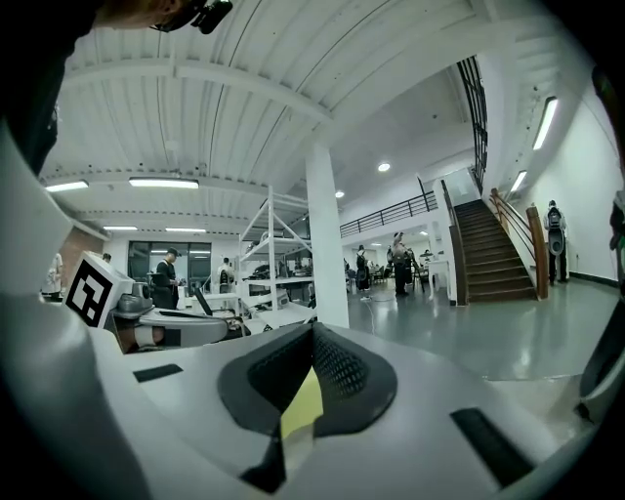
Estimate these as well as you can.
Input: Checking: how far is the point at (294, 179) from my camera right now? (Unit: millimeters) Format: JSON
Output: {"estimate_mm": 2419}
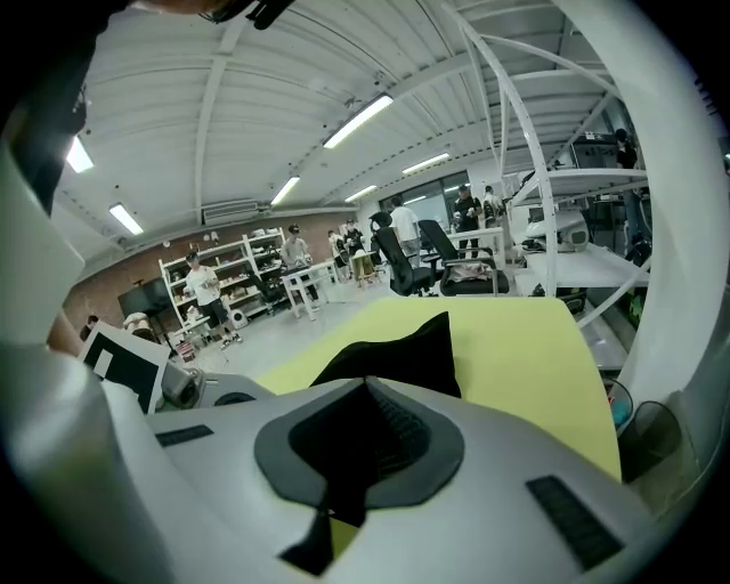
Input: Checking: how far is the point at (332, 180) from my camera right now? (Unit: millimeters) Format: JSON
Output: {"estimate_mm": 4259}
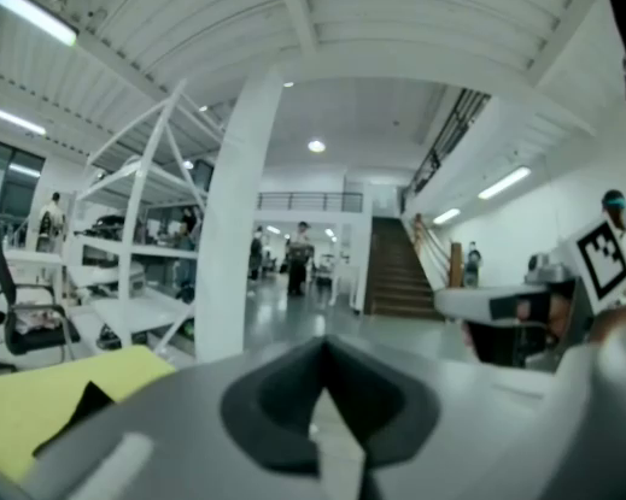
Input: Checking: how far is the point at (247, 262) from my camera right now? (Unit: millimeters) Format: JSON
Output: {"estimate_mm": 1213}
